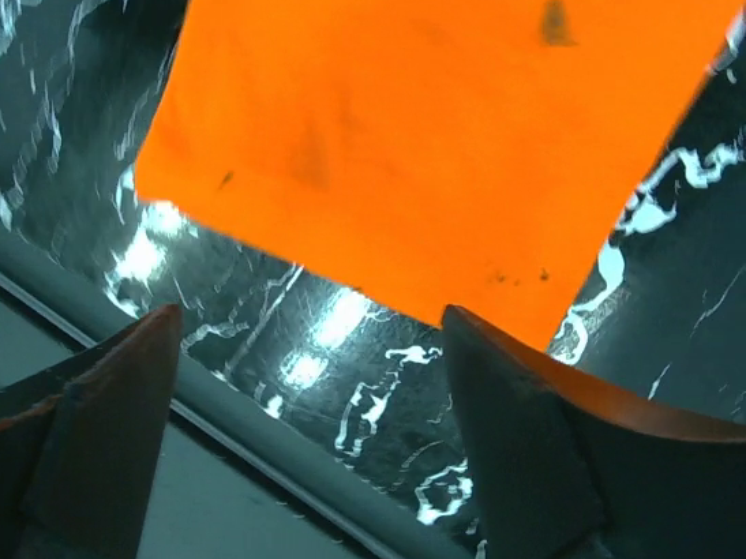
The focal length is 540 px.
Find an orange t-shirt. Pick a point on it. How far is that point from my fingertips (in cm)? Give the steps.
Where the fingertips would meet: at (308, 319), depth ≈ 14.9 cm
Orange t-shirt: at (446, 94), depth ≈ 22.5 cm
Ahead = object depth - fingertip depth = 22.5 - 14.9 = 7.6 cm
Right of the fingertips ≈ 5.7 cm
Down from the fingertips ≈ -8.5 cm
Distance = √(ahead² + right² + down²) = √(7.6² + 5.7² + (-8.5)²) = 12.7 cm
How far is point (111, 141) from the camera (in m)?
0.290
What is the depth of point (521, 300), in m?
0.242
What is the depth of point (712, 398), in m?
0.258
